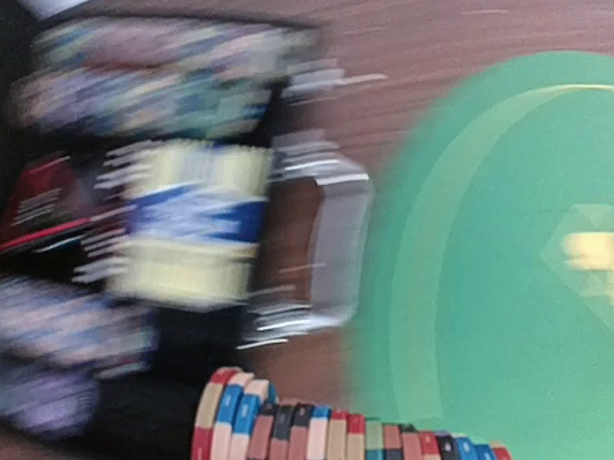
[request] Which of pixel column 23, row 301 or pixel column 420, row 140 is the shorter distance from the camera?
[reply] Closer: pixel column 23, row 301
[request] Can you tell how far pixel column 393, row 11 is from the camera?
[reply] Approximately 32.9 centimeters.
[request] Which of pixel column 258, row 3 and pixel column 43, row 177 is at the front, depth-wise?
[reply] Should be pixel column 43, row 177.
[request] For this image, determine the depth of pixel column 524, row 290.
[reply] Somewhere near 26.6 centimeters.
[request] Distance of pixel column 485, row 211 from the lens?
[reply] The depth is 28.1 centimeters.
